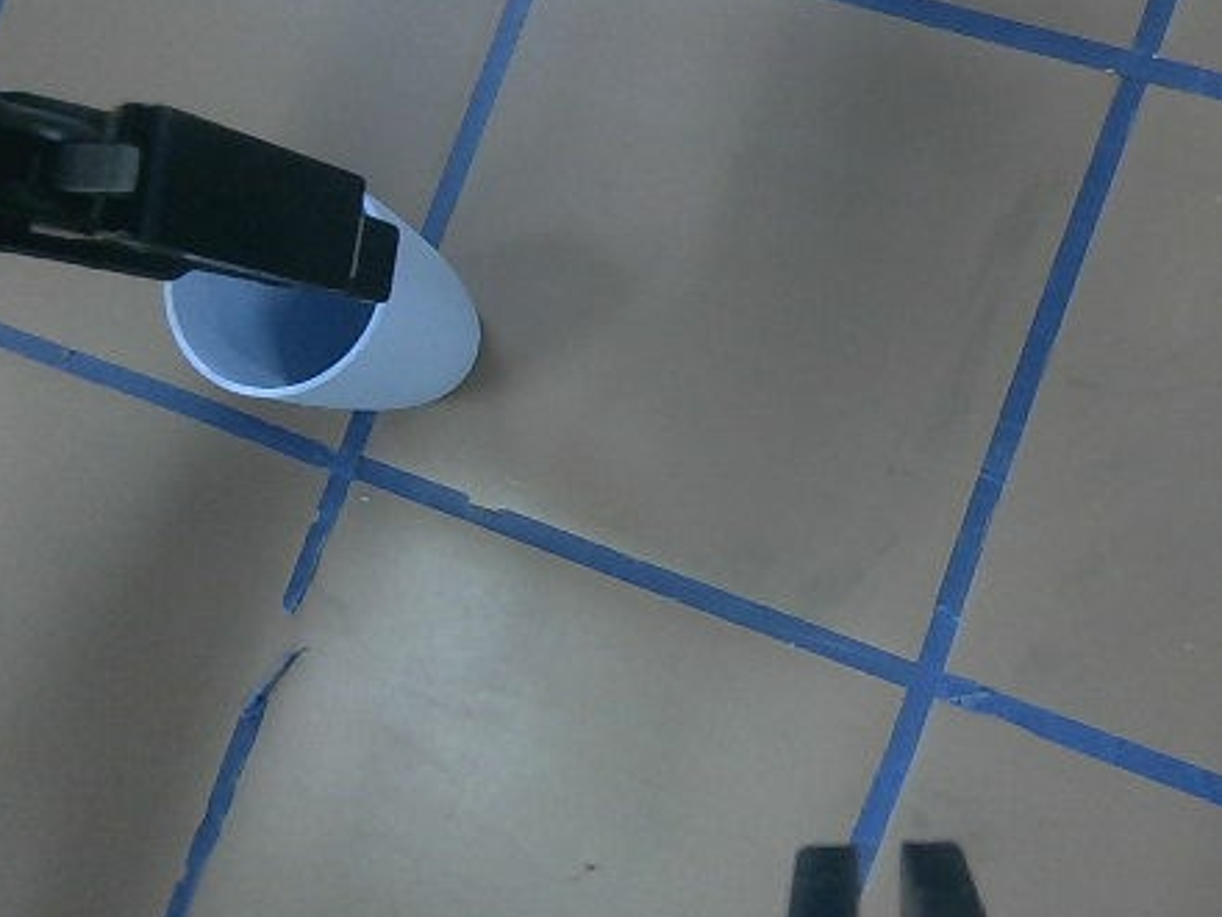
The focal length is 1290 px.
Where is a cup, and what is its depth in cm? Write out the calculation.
Position in the image: (301, 345)
Endpoints: (210, 380), (455, 274)
Size in pixels = √((455 − 210)² + (380 − 274)²) = 267 px
Physical size ≈ 9.2 cm
Distance = focal length × physical size ÷ size in pixels = 1290 × 9.2 ÷ 267 = 44.4 cm
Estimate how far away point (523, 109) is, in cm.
52.2
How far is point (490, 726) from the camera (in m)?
0.499
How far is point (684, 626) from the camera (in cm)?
48.9
